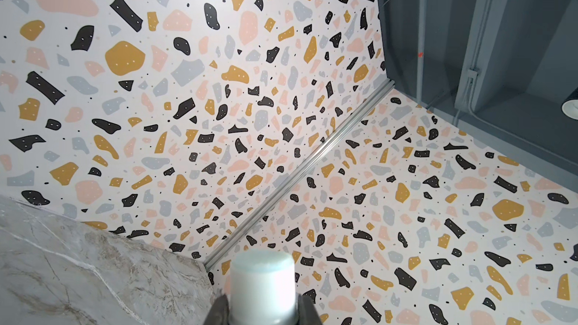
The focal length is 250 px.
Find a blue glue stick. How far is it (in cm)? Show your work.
Location: (262, 291)
Opposite edges: (229, 316), (297, 316)
Apparent span = 297 - 229 = 68 px
Real span ≈ 2.3 cm
Depth = focal length * real span / apparent span = 250 * 2.3 / 68 = 8.5 cm
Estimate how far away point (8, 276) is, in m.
0.373
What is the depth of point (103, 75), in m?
0.462
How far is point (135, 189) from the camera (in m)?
0.626
